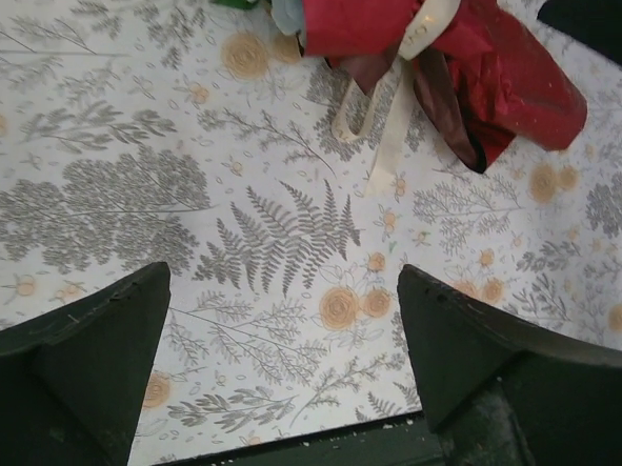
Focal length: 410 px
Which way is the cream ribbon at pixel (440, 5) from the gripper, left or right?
Right
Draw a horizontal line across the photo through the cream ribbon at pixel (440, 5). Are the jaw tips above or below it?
Below
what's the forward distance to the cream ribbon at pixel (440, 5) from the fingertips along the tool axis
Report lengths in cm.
25.2 cm
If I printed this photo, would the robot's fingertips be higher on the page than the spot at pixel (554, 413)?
Yes
